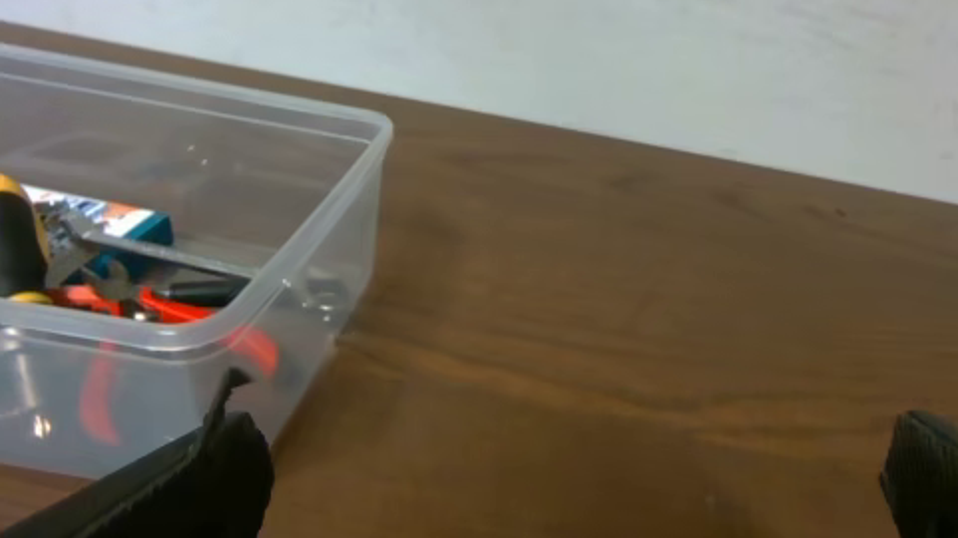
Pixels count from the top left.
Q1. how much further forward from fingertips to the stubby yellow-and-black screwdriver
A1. Roughly 0.169 m.

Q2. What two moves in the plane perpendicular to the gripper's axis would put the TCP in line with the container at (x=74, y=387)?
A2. 0.160 m to the left, 0.060 m down.

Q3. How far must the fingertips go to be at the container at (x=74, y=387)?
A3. Roughly 0.194 m.

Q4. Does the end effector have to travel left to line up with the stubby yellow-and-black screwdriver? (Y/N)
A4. Y.

